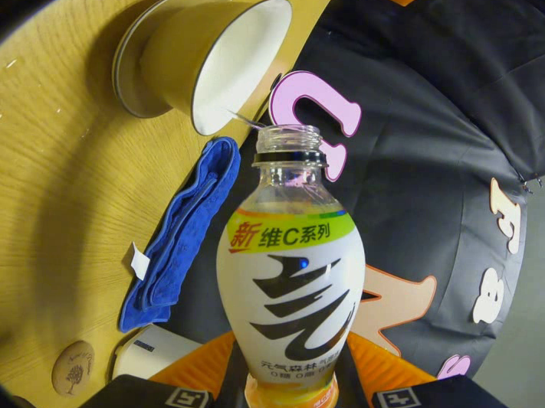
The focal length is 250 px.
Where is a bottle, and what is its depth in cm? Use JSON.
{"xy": [289, 254], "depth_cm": 8.6}
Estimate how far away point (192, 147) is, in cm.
36.0
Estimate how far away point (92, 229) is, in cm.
19.1
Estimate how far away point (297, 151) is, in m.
0.100
